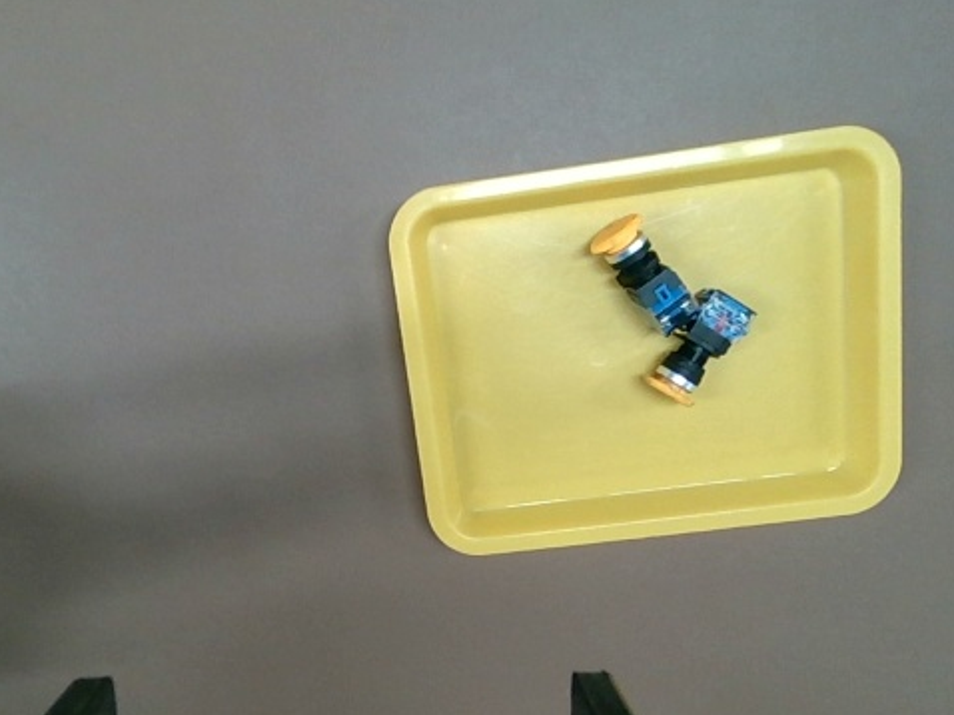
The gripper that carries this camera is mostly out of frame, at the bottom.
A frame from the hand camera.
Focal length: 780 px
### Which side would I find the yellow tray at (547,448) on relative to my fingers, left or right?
It's right for the yellow tray at (547,448).

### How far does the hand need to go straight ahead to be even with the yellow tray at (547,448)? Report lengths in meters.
0.409 m in the pointing direction.

